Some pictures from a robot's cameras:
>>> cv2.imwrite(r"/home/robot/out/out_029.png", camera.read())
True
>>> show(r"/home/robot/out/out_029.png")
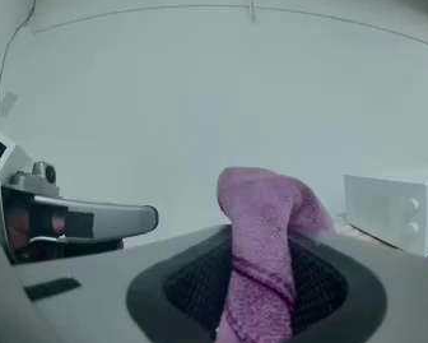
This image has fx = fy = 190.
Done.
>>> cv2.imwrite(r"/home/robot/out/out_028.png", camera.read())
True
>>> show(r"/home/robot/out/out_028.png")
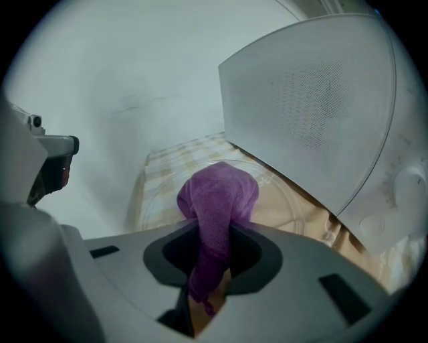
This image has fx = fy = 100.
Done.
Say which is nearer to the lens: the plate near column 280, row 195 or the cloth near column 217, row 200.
The cloth
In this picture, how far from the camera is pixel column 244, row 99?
Approximately 194 millimeters
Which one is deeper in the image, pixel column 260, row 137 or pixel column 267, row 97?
Pixel column 260, row 137
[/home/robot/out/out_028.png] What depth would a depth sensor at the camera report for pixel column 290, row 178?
Approximately 155 millimeters
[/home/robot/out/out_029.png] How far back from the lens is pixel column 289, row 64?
Approximately 998 millimeters
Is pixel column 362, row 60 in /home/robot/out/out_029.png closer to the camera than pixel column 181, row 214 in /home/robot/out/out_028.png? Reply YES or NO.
NO
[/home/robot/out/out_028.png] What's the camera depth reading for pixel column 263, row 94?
Approximately 145 millimeters
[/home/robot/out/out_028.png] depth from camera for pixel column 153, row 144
Approximately 474 millimeters
